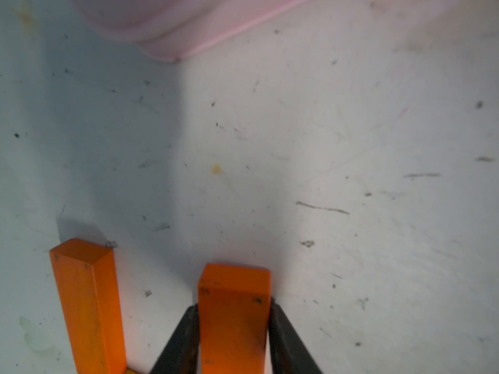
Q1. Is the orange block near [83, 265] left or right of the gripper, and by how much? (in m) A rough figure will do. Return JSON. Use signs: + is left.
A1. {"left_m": 0.07}

